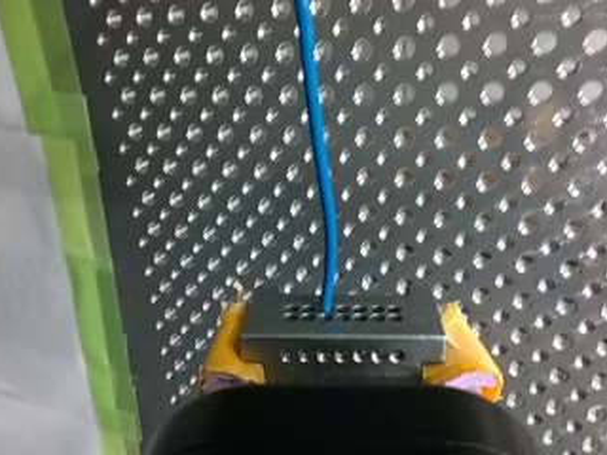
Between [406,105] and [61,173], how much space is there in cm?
23.1

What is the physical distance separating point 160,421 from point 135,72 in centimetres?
25.3

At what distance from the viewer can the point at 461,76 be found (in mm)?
256

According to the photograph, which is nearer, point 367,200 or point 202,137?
point 367,200

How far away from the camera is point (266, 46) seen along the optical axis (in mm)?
289

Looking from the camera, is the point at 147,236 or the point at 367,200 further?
the point at 147,236

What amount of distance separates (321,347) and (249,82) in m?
0.213

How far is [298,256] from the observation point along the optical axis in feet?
1.070

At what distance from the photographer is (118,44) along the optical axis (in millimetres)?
324

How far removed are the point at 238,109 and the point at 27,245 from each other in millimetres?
214

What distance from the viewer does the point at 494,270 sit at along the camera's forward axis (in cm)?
28.1

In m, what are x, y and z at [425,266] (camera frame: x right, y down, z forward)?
(0.064, 0.020, 0.296)

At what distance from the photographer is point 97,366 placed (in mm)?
435

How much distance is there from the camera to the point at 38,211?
15.82 inches

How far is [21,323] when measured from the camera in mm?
470

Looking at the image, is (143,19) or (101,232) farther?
(101,232)

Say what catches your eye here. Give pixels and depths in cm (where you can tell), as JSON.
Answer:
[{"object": "connector", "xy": [344, 332], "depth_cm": 11.3}, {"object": "blue cable", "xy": [319, 162]}]

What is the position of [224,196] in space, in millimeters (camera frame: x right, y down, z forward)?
(-45, -18, 332)
